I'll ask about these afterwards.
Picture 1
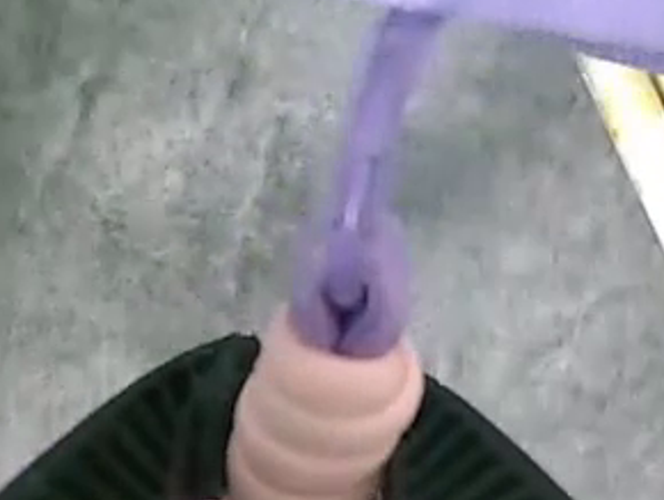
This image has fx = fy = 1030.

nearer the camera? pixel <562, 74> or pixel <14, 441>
pixel <562, 74>

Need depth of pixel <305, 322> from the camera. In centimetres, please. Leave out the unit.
10.6

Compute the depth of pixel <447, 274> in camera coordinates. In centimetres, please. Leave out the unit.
21.4

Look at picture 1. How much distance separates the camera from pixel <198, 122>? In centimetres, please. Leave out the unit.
20.2

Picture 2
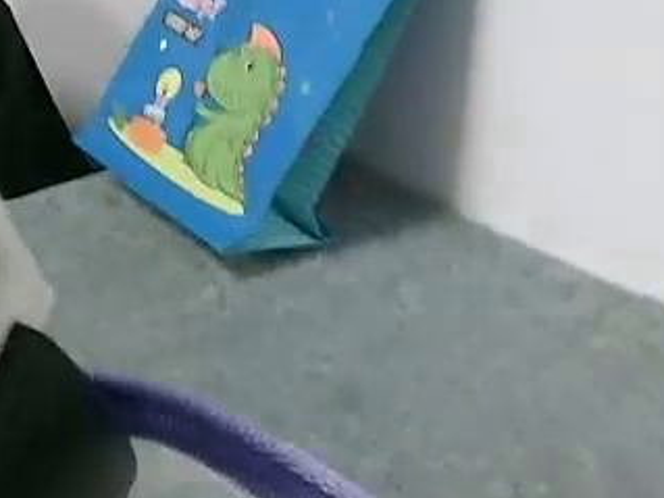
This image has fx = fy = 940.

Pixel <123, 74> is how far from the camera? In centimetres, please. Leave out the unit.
68.4

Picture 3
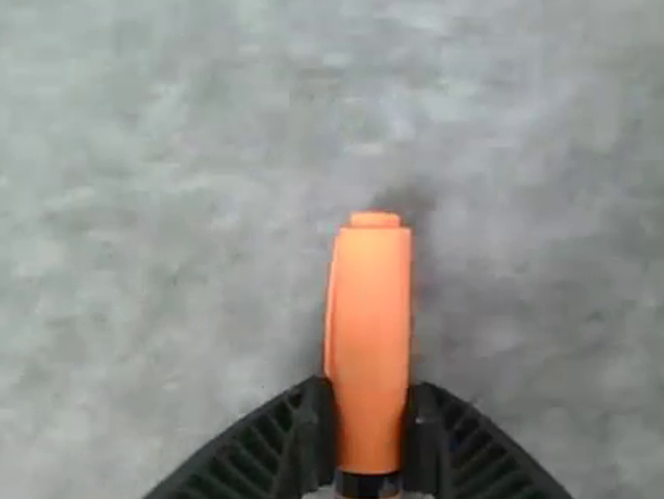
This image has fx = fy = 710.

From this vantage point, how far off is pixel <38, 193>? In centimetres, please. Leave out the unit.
12.3

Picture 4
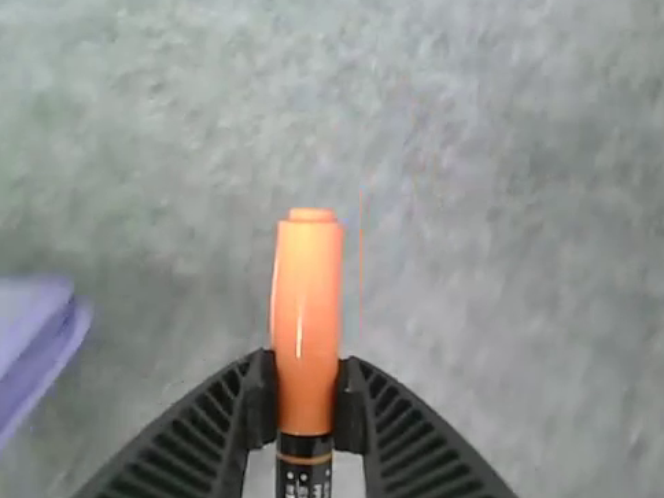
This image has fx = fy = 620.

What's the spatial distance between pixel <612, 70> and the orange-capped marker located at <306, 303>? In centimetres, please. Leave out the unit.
21.3

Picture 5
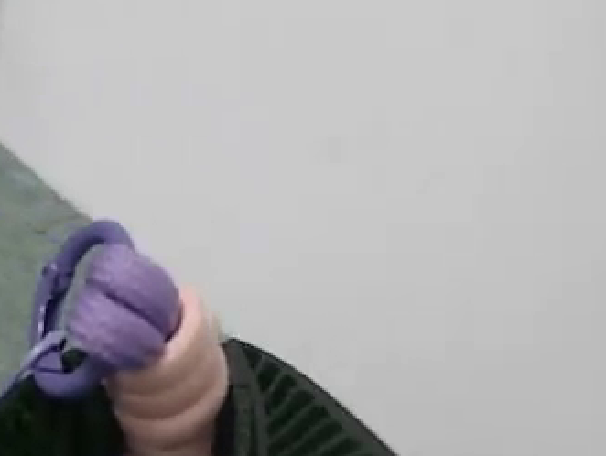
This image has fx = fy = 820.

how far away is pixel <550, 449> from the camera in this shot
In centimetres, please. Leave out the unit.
46.7

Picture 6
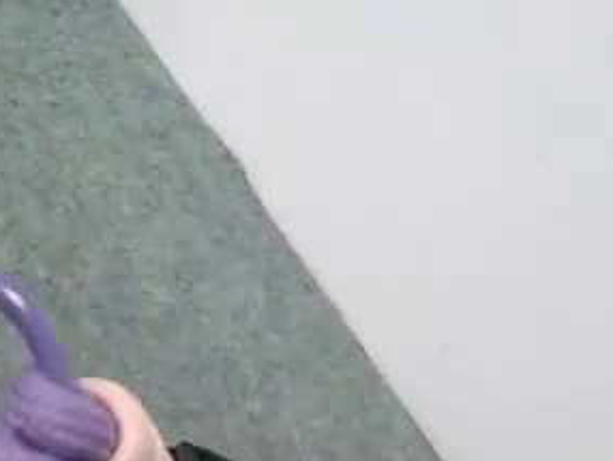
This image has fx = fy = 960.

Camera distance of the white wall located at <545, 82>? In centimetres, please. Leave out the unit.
46.6

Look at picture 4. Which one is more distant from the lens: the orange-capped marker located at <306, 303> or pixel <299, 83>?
pixel <299, 83>

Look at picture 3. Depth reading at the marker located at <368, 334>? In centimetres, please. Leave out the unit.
11.4

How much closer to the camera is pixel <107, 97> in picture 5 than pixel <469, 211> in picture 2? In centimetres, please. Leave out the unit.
8.1

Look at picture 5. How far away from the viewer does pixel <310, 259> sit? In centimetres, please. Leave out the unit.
50.1

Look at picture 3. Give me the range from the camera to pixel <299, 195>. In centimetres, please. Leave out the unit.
12.2

